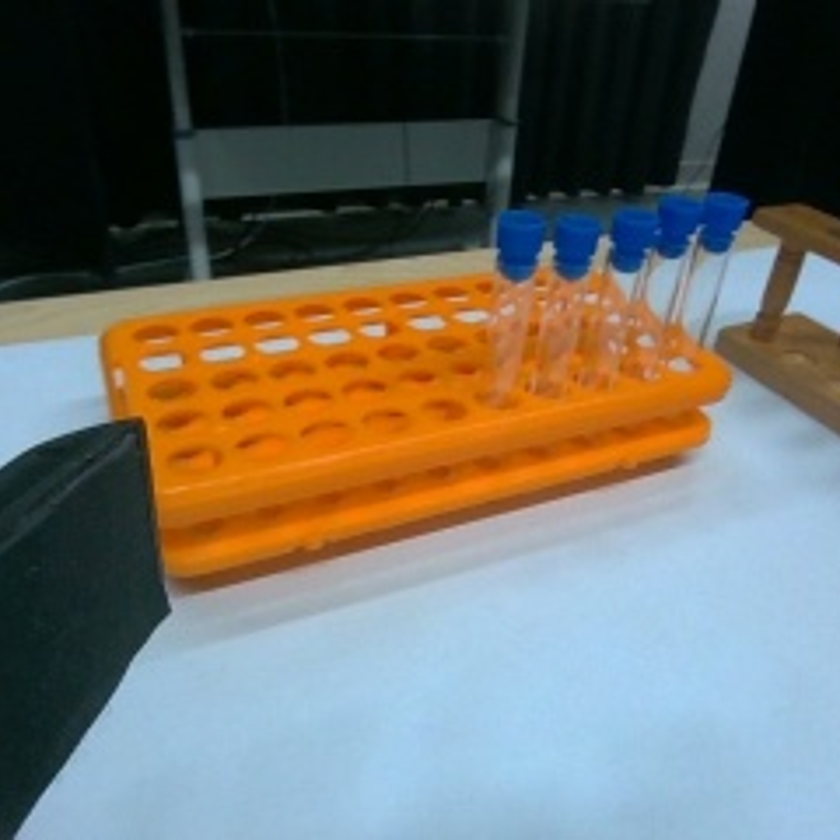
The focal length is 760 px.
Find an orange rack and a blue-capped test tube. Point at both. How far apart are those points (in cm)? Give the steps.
Orange rack: pixel (330, 439), depth ≈ 26.7 cm
Blue-capped test tube: pixel (635, 222), depth ≈ 26.8 cm
Difference in the image plane ≈ 13.2 cm
Depth difference = 26.8 - 26.7 = 0.1 cm
Straight-line distance = sqrt(difference in the image plane^2 + depth difference^2) = sqrt(13.2^2 + 0.1^2) = 13.2 cm
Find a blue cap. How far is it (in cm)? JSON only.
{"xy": [579, 232], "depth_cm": 26.2}
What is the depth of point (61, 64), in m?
1.39
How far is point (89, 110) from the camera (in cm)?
144.4
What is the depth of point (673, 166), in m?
2.73
